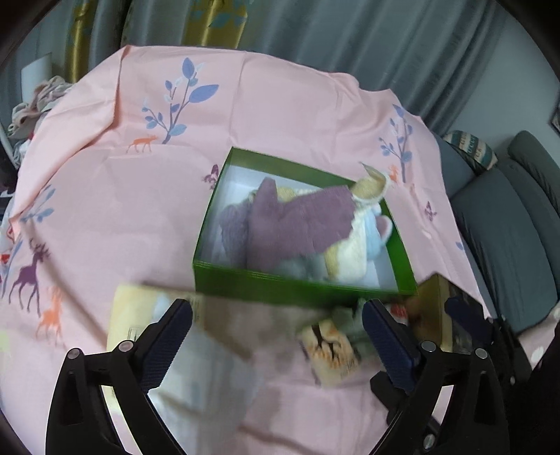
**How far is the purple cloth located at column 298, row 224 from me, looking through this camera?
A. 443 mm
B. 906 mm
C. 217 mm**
C

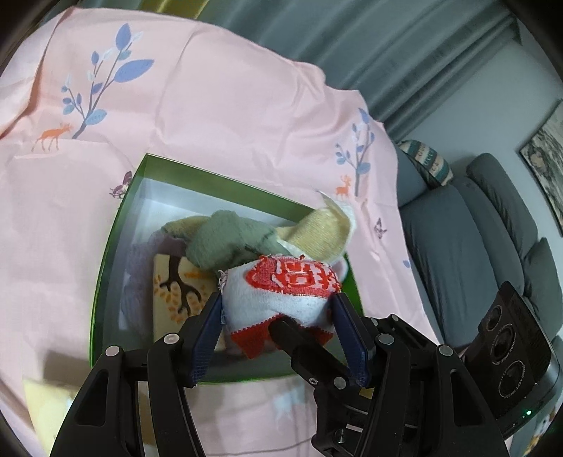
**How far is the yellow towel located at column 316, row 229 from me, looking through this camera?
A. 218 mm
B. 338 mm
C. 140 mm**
A

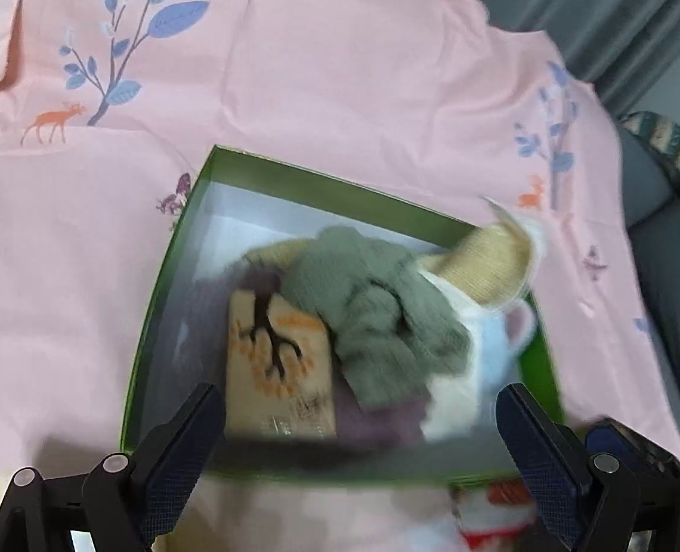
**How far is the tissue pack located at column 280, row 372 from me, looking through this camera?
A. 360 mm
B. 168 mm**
B

